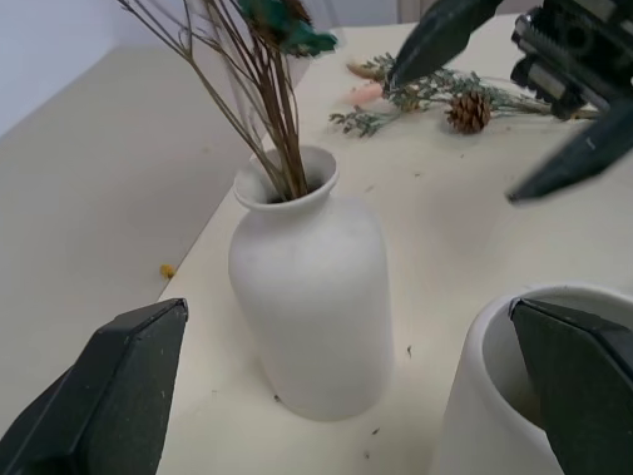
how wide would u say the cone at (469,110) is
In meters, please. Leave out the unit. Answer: 0.038
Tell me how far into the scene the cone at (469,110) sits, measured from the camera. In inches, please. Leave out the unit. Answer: 17.9
